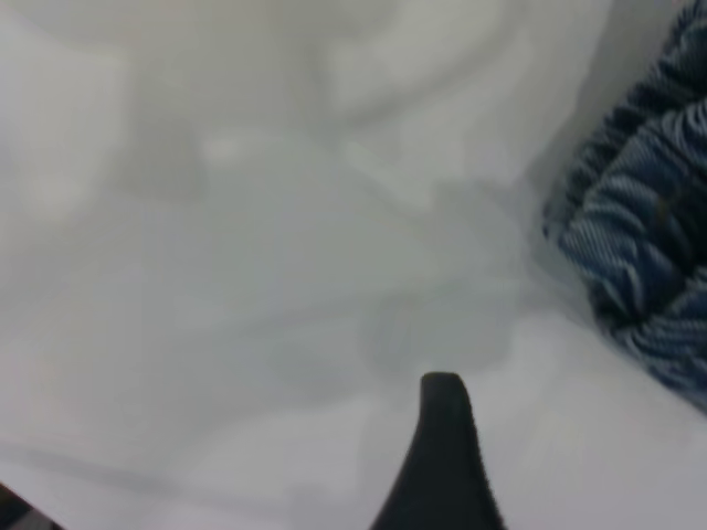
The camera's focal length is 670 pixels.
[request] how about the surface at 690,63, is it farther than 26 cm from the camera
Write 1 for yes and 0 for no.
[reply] 0
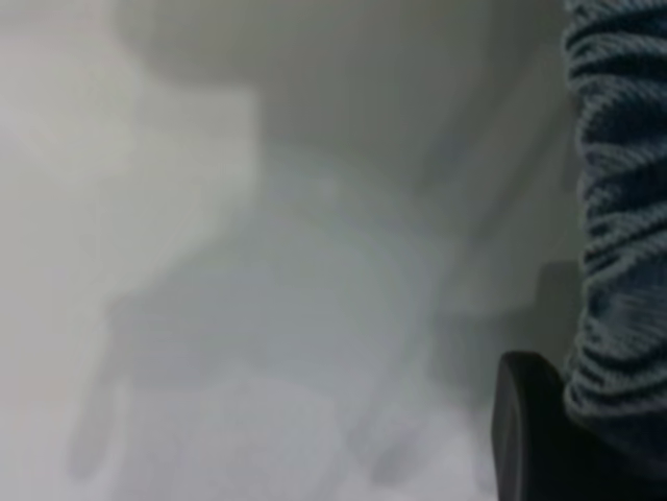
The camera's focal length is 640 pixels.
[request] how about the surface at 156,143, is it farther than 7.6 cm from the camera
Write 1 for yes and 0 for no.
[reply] 1
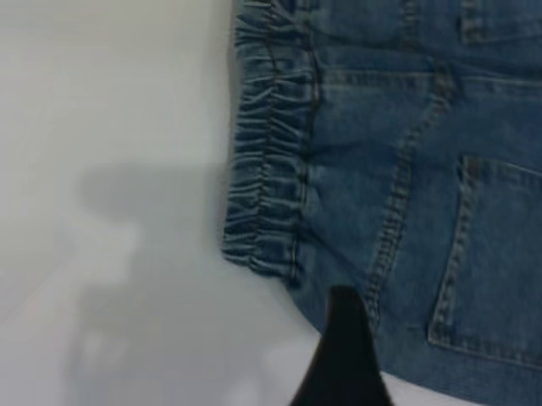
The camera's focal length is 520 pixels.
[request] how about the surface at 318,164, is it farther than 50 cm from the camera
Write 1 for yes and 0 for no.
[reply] 0
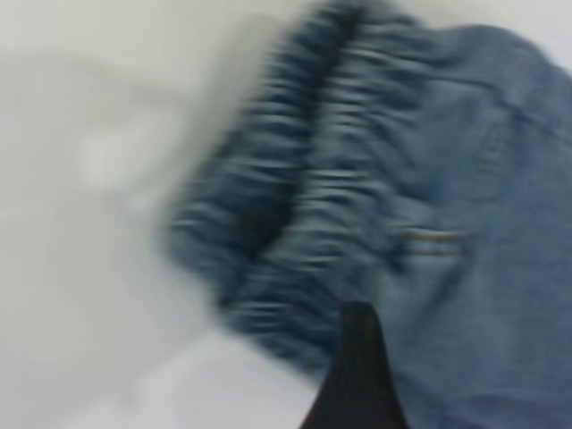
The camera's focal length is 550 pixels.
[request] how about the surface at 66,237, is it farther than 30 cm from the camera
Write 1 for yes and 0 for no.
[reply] 0
